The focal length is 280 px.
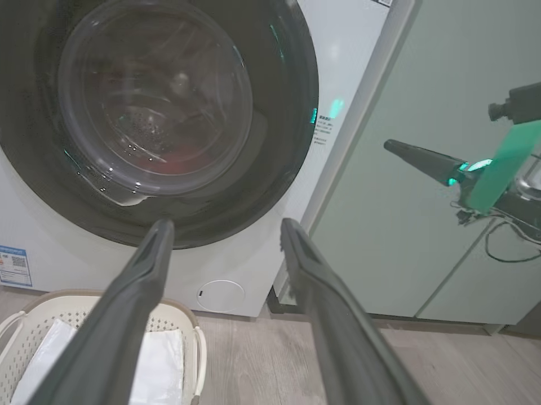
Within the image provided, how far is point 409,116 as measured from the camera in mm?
500

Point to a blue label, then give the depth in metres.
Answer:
(11, 264), 0.513 metres

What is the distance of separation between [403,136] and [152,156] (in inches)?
17.86

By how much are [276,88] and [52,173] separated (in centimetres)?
38.7

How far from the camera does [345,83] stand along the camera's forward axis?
0.44 metres

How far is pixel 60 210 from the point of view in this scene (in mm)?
436

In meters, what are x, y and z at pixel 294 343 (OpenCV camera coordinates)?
(0.058, 0.354, 0.712)

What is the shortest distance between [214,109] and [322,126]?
0.18m

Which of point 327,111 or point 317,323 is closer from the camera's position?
point 317,323

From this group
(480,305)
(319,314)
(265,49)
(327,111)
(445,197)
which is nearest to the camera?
(319,314)

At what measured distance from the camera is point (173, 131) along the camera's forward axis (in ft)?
1.52

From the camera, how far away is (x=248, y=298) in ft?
2.18

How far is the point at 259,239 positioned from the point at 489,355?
884 millimetres

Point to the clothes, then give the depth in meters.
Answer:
[169, 163], 0.489 meters

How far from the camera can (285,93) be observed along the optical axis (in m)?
0.41

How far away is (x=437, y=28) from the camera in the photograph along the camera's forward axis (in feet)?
1.42

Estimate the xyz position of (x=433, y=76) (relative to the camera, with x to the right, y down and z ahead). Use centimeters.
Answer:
(26.5, -20.6, 47.2)

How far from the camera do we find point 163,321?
1.730ft

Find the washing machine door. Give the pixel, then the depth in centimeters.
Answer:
[153,106], 43.8 centimeters

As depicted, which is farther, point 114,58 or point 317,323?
point 114,58
